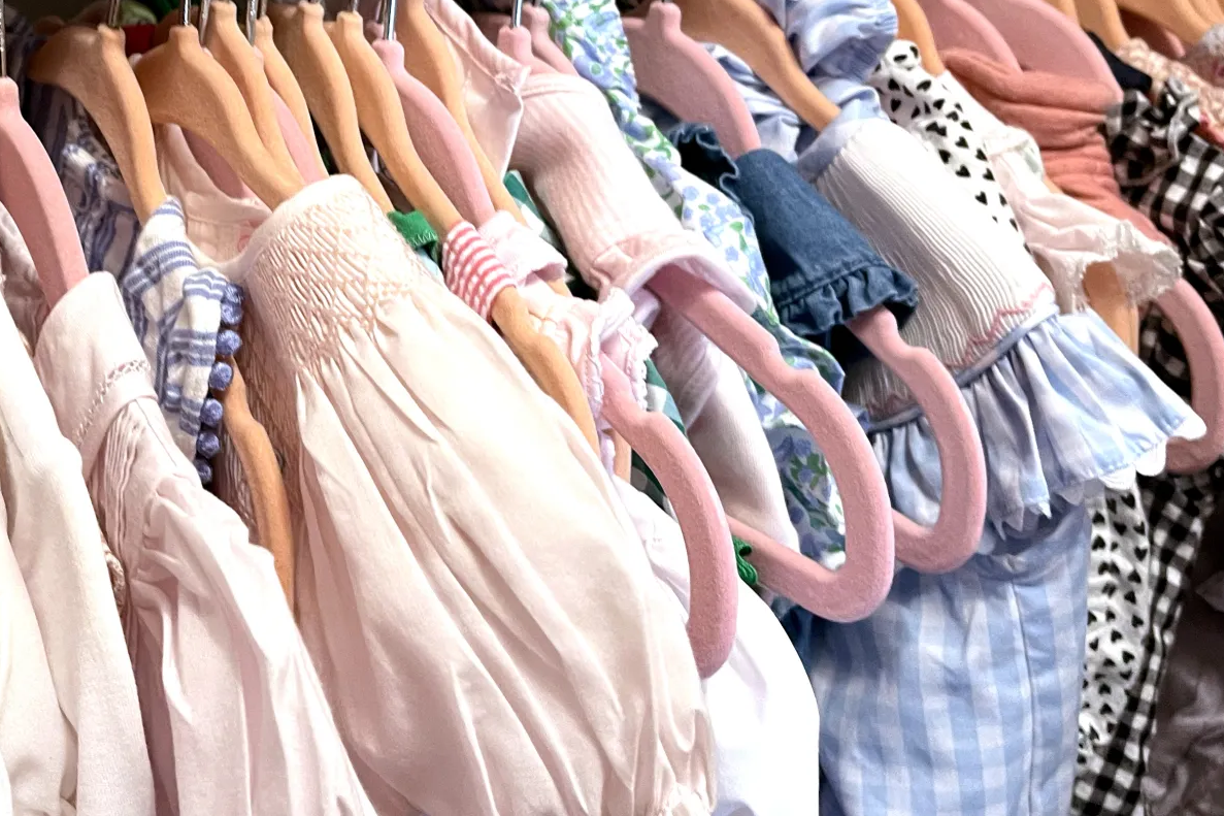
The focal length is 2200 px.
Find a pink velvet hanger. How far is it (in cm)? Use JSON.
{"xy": [805, 404], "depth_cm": 75.1}
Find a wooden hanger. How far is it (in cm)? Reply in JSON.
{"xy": [146, 190], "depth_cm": 75.4}
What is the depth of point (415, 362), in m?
0.695
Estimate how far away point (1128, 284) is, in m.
0.884
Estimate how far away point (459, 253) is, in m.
0.747
